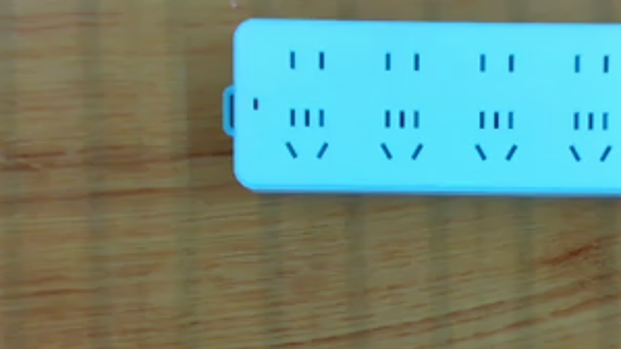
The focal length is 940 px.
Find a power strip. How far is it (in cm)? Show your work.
Location: (499, 109)
Opposite edges: (486, 195), (488, 24)
Size in pixels = sqrt((488 - 486)**2 + (195 - 24)**2) = 171 px
True size ~ 7.4 cm
Depth = focal length * true size / size in pixels = 940 * 7.4 / 171 = 40.7 cm
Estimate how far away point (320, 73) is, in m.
0.407
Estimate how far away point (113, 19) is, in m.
0.433
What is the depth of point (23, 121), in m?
0.433
